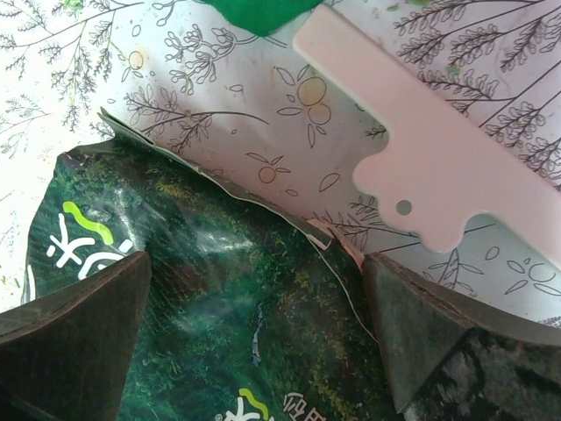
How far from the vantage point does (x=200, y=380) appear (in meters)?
0.142

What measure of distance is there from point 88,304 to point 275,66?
119 millimetres

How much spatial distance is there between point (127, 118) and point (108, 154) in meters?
0.065

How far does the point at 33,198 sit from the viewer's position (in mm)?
245

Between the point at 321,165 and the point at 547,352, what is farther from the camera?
the point at 321,165

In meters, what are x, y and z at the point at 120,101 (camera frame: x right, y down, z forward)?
(-0.085, -0.058, 0.197)

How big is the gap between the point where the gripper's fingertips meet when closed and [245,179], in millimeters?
49

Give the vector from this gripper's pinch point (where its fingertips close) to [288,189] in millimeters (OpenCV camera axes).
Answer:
(13, -29, 27)

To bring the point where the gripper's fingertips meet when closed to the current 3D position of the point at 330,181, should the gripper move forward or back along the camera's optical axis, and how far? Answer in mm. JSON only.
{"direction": "forward", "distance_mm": 19}

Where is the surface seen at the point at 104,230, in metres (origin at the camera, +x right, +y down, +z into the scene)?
(-0.068, 0.008, 0.141)

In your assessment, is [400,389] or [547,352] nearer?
[547,352]

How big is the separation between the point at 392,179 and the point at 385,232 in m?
0.032

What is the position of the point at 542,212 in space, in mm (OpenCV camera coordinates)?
(94, 1, 141)

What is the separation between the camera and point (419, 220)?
0.140 m

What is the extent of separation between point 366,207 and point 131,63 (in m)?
0.136

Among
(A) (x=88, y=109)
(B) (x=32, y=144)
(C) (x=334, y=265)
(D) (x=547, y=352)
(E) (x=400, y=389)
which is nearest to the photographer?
(D) (x=547, y=352)

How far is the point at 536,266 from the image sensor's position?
14.7 centimetres

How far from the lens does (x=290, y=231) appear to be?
0.136m

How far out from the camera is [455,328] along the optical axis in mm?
82

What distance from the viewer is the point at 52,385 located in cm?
7.7

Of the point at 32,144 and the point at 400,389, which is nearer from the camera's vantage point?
the point at 400,389

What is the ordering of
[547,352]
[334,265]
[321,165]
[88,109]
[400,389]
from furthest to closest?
[88,109]
[321,165]
[334,265]
[400,389]
[547,352]

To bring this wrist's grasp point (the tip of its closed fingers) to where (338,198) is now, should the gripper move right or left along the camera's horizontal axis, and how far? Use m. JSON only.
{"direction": "right", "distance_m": 0.035}

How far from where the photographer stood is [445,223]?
13.9cm

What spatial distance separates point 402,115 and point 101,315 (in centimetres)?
12.3

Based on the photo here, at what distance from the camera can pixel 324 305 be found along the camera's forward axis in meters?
0.133

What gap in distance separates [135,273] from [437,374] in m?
0.098
